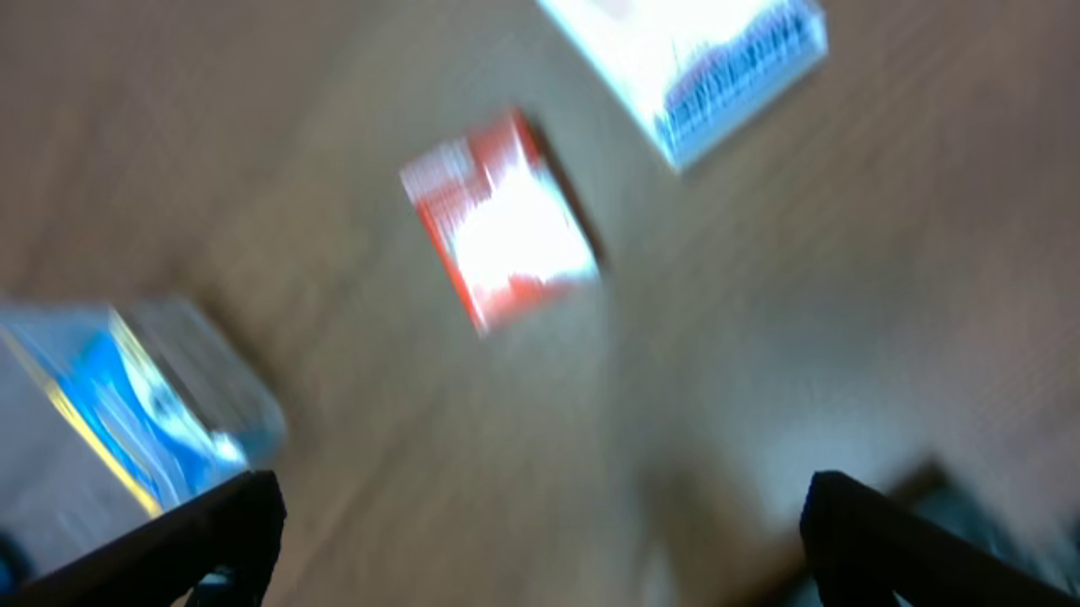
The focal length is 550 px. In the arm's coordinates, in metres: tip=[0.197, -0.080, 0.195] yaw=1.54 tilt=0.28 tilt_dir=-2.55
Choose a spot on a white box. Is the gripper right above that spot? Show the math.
White box: pixel (701, 68)
Where the gripper would land: (600, 290)
Gap right in the image ≈ 0.042 m
Gap up in the image ≈ 0.104 m
Image right, in the arm's axes = (cos(yaw), sin(yaw)) = (cos(1.54), sin(1.54)) = (0.031, 1.000)
Image up, in the arm's axes = (-sin(yaw), cos(yaw)) = (-1.000, 0.031)
Move = gap right × image right + gap up × image up = 0.042 × (0.031, 1.000) + 0.104 × (-1.000, 0.031) = (-0.103, 0.045) m
Goal = tip + move = (0.197, -0.080) + (-0.103, 0.045) = (0.094, -0.035) m
Length of the move = √((-0.103)² + 0.045²) = 0.112 m
Lined up (within 0.02 m)? 0.112 ≥ 0.02, so no
